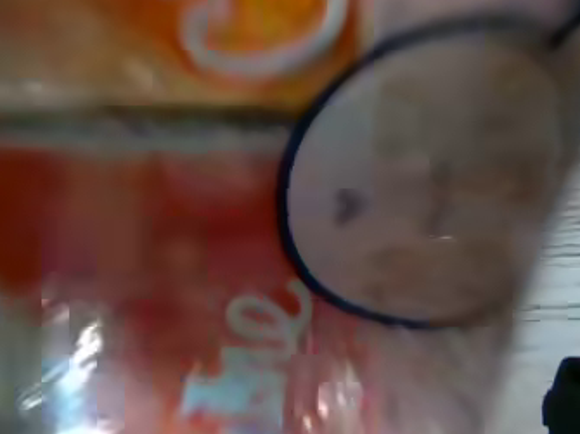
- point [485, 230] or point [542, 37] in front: Point [542, 37]
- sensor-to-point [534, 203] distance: 117 millimetres
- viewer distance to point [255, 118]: 104 millimetres
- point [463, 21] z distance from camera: 95 millimetres
